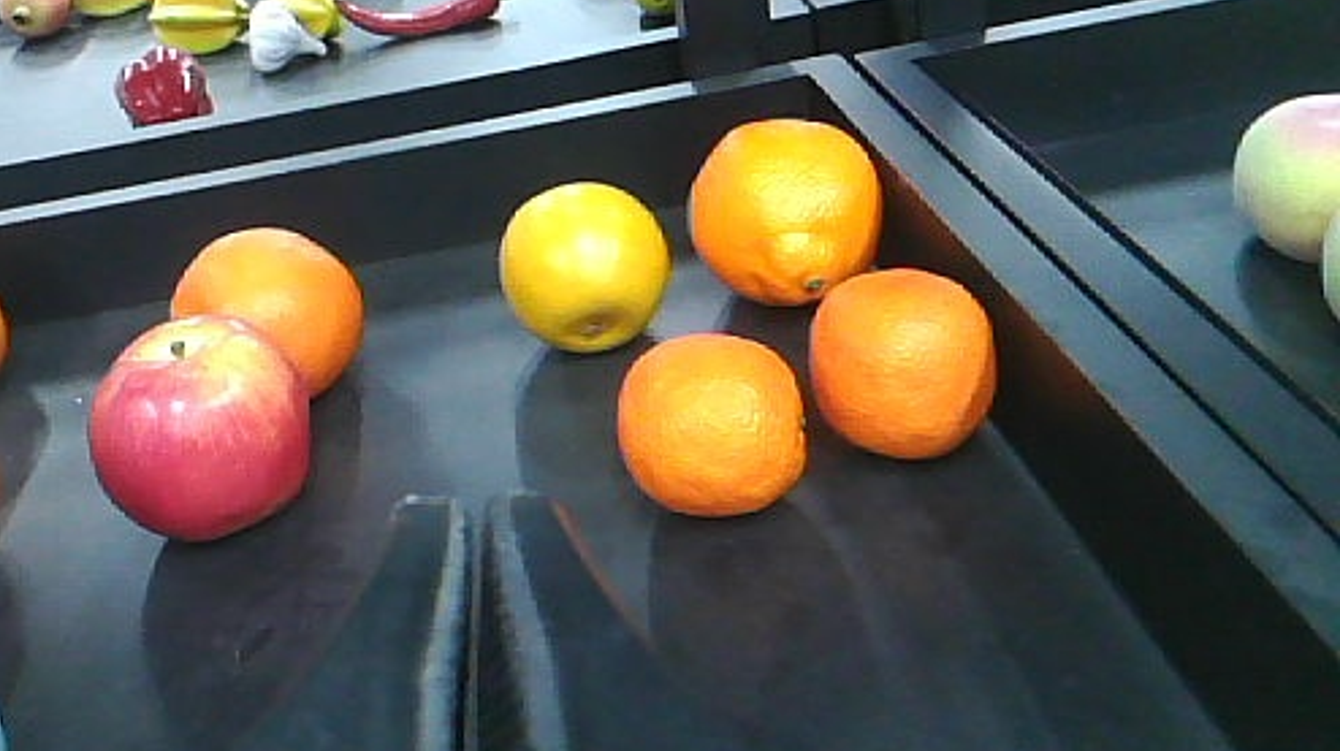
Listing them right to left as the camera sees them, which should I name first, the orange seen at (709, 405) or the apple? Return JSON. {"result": "the orange"}
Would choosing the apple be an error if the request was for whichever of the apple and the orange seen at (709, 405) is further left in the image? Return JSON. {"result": "no"}
